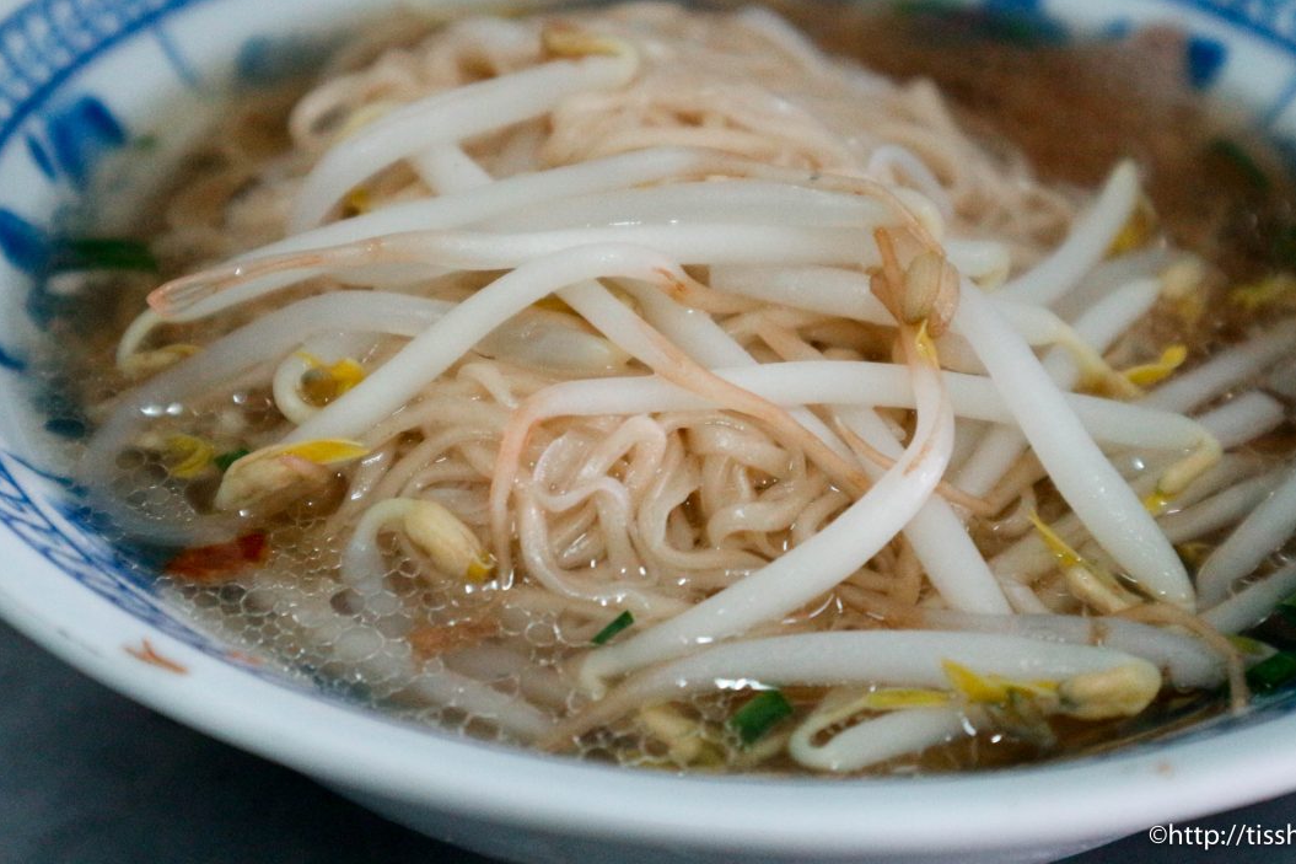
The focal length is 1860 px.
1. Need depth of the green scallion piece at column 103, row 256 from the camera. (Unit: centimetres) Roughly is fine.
About 21 centimetres from the camera.
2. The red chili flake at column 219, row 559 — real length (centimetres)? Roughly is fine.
It's 1 centimetre long.
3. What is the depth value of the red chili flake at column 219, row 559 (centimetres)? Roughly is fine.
Somewhere near 18 centimetres.
